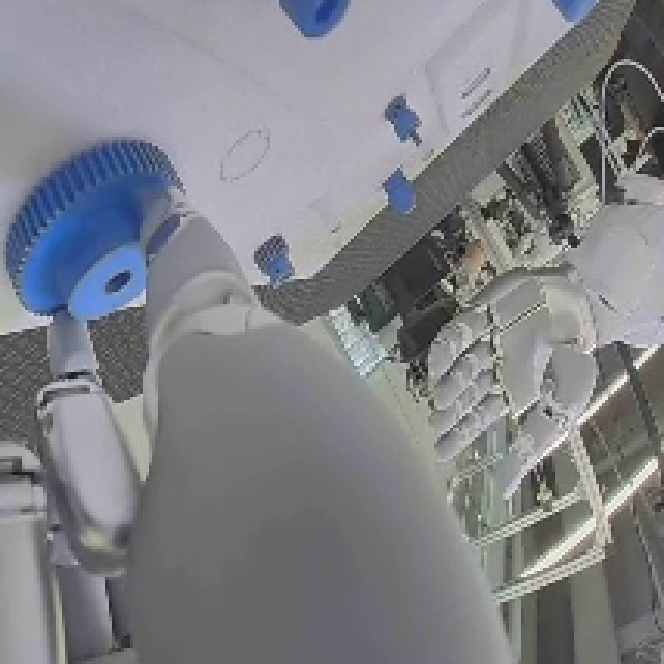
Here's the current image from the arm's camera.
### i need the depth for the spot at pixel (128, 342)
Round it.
The camera is 10 inches from the spot at pixel (128, 342).

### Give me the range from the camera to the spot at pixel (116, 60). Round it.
Around 3 inches.

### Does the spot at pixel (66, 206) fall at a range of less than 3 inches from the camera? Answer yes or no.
No.

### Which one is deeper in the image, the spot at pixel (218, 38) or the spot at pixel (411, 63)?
Farther: the spot at pixel (411, 63)

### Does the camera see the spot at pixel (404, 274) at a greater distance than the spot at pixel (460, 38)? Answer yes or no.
Yes.

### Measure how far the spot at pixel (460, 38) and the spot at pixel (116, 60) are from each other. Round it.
Estimated: 7 inches.

